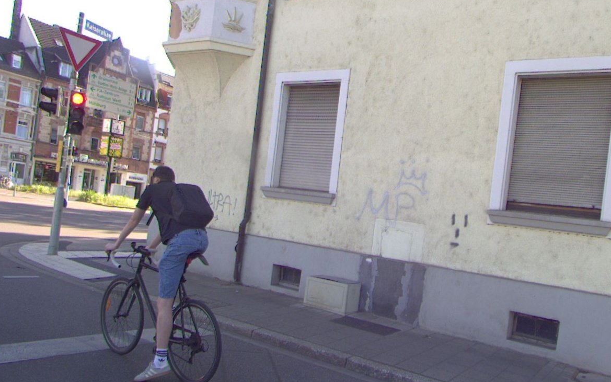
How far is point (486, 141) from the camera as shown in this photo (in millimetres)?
6730

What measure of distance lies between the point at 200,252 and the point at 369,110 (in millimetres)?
4279

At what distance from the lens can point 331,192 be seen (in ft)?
26.8

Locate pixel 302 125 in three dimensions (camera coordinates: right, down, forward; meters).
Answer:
(-0.02, -1.06, 8.90)

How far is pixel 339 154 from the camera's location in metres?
8.16

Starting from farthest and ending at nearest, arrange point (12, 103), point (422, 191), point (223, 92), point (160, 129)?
1. point (160, 129)
2. point (12, 103)
3. point (223, 92)
4. point (422, 191)

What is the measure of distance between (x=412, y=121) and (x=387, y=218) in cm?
142

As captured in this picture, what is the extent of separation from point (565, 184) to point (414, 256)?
2245mm

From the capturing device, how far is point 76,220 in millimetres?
20531

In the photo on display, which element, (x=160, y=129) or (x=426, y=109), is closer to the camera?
(x=426, y=109)

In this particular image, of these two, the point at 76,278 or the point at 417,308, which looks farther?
the point at 76,278

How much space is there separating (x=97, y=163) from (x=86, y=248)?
174ft

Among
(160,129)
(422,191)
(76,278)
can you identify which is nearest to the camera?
(422,191)

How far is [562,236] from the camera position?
6.02 m

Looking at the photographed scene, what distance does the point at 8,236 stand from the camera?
13282mm

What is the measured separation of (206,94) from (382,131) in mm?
4010

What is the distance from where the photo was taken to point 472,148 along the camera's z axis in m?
6.82

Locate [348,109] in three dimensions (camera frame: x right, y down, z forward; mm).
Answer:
(686, -1221, 8122)

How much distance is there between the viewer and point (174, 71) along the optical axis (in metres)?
10.7

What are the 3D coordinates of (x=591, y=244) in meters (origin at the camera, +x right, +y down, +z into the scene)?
(3.43, 0.61, 5.81)

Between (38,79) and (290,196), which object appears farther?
(38,79)

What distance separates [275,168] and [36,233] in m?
8.84

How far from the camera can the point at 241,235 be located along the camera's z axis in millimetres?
9043
